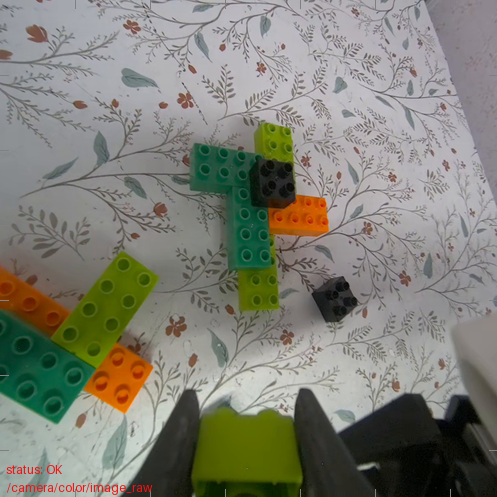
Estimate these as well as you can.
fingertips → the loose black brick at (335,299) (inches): 7.8
